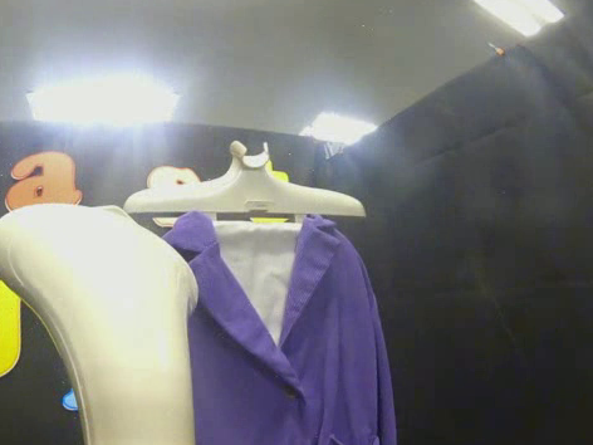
### Say which is nearer to the lens: pixel 336,409 or pixel 460,370. Use a full sentence.
The nearer to the camera, of pixel 336,409 and pixel 460,370, is pixel 336,409.

### In the actual world, the jacket near 303,385 is how far from pixel 460,370? Use a full sentence.
From the jacket near 303,385 to pixel 460,370 it is 22.2in.

### Check whether the distance from the camera to the jacket near 303,385 exceeds 8.4in. (yes/no)
yes

### Taking pixel 238,214 as the closer one, how much farther is pixel 485,365? Use a full sentence.
From the viewpoint, pixel 485,365 is farther than pixel 238,214 by approximately 8.4in.

### How much distance separates the camera from pixel 23,156? Use a full sentence.
From where the picture was taken, pixel 23,156 is about 39.6in away.

